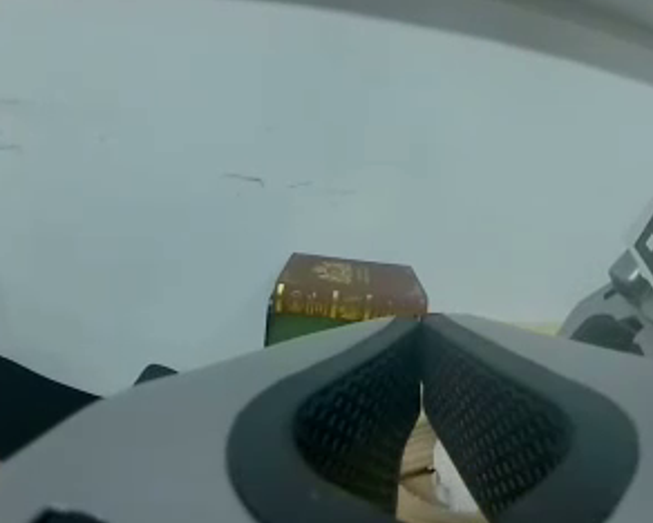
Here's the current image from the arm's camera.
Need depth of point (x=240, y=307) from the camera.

Roughly 0.695 m

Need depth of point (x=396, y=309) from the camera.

Roughly 0.500 m

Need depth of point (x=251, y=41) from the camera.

Roughly 0.549 m

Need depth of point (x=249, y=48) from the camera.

Roughly 0.553 m

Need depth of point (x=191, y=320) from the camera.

Roughly 0.710 m

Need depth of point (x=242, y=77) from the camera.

Roughly 0.569 m

